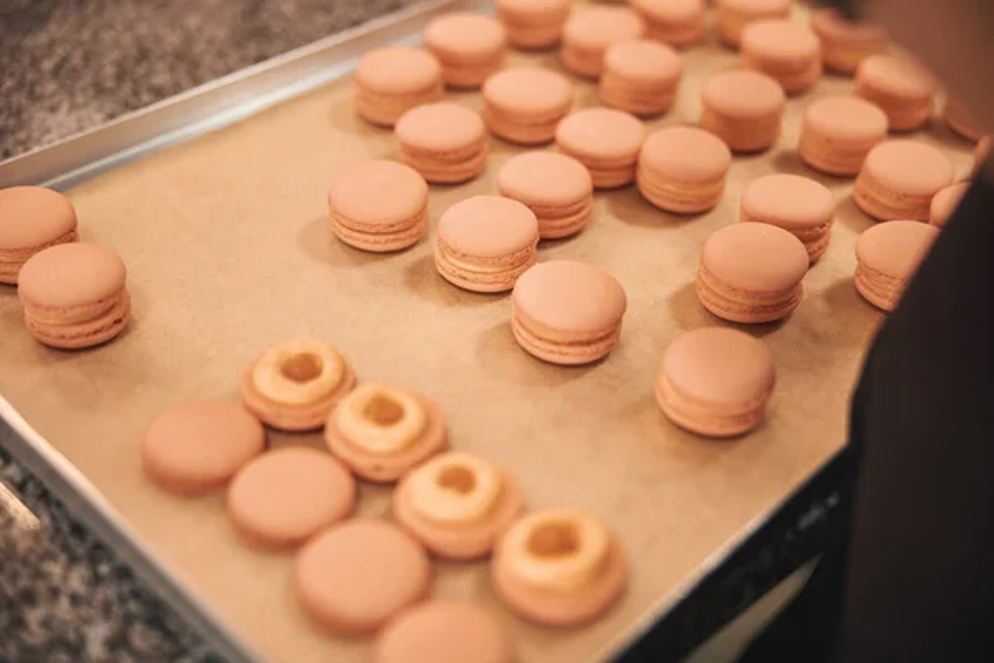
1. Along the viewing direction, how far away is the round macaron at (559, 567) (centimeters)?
50.3
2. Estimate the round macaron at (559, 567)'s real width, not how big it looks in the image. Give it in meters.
0.045
